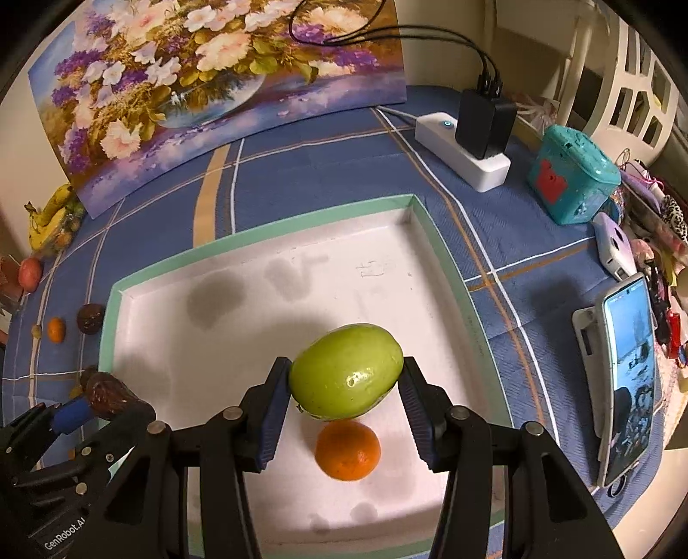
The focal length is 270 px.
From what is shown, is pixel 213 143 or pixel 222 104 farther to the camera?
pixel 213 143

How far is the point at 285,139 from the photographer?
0.957ft

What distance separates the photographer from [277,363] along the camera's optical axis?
11.2 cm

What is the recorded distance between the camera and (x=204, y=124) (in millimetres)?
278

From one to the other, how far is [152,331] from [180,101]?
309 mm

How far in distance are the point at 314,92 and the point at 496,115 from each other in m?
0.247

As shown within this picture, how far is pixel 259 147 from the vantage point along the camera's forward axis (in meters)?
0.290

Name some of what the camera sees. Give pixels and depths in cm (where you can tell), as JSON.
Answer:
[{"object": "smooth green fruit", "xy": [346, 372], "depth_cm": 9.8}, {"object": "white power strip", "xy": [462, 151], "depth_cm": 21.4}, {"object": "phone", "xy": [630, 374]}, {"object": "teal box", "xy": [574, 176]}]

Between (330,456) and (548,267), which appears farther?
(548,267)

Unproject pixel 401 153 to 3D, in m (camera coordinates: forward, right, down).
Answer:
(0.255, 0.065, -0.156)

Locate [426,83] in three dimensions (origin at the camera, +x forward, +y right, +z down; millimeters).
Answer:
(356, 156, -396)

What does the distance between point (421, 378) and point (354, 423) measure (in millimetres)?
54

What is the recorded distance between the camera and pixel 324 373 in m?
0.098

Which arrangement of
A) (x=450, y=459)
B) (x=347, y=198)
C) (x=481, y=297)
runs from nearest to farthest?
(x=450, y=459) < (x=481, y=297) < (x=347, y=198)

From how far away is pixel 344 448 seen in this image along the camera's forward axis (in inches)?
4.57

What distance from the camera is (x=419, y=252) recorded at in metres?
0.193

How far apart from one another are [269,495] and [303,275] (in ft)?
0.527

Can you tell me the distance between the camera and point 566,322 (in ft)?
0.514
